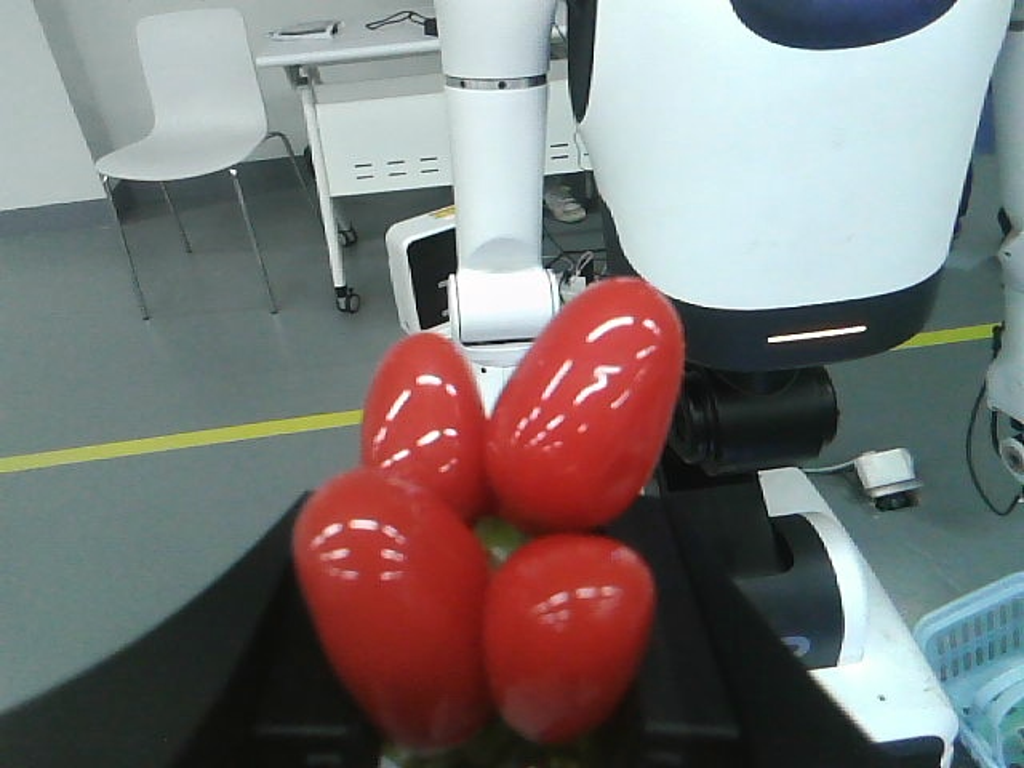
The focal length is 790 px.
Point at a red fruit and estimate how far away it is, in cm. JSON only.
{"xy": [392, 568], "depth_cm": 8.0}
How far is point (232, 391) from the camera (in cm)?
224.0
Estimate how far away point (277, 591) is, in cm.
9.0
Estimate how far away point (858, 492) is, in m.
1.670
